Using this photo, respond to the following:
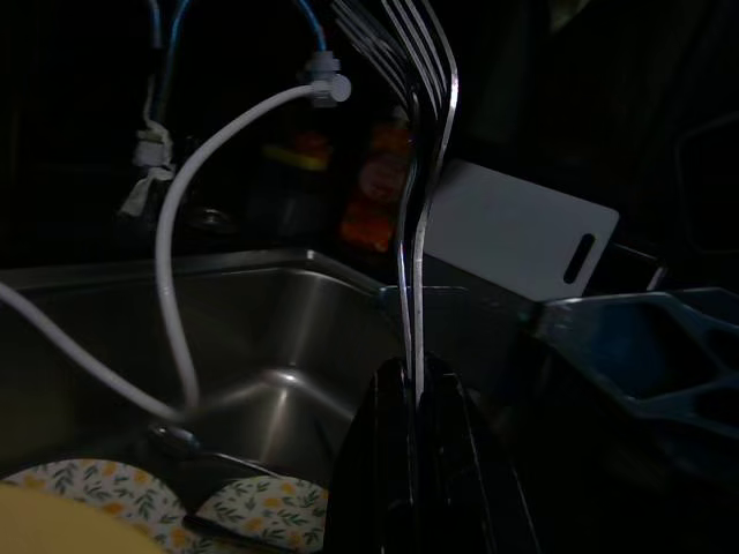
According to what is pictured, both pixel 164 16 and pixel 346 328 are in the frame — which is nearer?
pixel 164 16

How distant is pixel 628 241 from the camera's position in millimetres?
709

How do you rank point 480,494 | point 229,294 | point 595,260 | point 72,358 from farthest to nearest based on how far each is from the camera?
point 595,260 > point 229,294 > point 72,358 > point 480,494

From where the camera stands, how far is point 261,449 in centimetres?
55.4

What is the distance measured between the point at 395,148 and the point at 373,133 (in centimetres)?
3.9

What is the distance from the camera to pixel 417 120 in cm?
9.6

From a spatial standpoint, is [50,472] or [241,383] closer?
[50,472]

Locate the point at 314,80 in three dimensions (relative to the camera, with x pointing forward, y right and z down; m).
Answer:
(0.505, -0.064, -0.217)

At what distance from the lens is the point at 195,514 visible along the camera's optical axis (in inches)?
17.53

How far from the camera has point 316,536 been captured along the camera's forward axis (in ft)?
1.505

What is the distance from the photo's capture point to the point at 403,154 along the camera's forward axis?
69.3 cm

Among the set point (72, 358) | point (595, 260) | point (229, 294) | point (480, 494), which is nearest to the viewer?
point (480, 494)

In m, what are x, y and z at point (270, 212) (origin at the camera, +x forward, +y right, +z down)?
(0.647, -0.143, -0.091)

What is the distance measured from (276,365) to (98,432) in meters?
0.225

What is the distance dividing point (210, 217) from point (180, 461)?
0.919 ft

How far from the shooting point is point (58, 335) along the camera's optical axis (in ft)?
1.205

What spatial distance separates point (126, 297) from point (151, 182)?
11.6 centimetres

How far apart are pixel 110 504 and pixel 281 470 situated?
0.180 m

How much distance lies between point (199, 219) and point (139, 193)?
0.100 metres

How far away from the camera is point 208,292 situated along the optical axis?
1.711ft

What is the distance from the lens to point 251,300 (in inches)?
22.66

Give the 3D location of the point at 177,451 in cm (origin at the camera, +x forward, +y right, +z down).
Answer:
(49.8, -21.1, 18.7)

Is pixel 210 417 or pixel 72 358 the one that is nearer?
pixel 72 358
